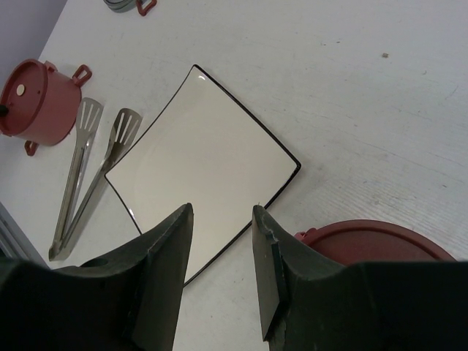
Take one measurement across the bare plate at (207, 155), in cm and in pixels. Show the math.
Physical size ≈ 21.4 cm
Edges: (140, 231), (251, 114)
Size in the image = √((251 − 140)² + (231 − 114)²) = 161 px
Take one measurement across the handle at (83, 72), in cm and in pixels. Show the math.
Physical size ≈ 4.0 cm
Edges: (74, 82), (88, 68)
Size in the image = √((88 − 74)² + (82 − 68)²) = 20 px
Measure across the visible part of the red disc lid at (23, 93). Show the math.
Physical size ≈ 14.1 cm
Edges: (7, 134), (37, 60)
Size in the image = √((37 − 7)² + (134 − 60)²) = 80 px
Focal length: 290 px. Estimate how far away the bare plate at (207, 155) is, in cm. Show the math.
Depth = focal length × physical size ÷ size in the image = 290 × 21.4 ÷ 161 = 38.5 cm
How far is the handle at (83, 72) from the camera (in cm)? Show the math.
Depth = focal length × physical size ÷ size in the image = 290 × 4.0 ÷ 20 = 58.0 cm
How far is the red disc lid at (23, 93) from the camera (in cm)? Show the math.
Depth = focal length × physical size ÷ size in the image = 290 × 14.1 ÷ 80 = 51.1 cm
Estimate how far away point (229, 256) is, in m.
0.34
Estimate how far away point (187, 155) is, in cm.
38.0
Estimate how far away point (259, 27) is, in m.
0.39
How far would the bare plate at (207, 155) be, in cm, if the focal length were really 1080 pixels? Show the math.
Depth = focal length × physical size ÷ size in the image = 1080 × 21.4 ÷ 161 = 143.6 cm
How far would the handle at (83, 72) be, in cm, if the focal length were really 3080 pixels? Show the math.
Depth = focal length × physical size ÷ size in the image = 3080 × 4.0 ÷ 20 = 616.0 cm
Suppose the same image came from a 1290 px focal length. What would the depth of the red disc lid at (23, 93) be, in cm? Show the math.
Depth = focal length × physical size ÷ size in the image = 1290 × 14.1 ÷ 80 = 227.4 cm
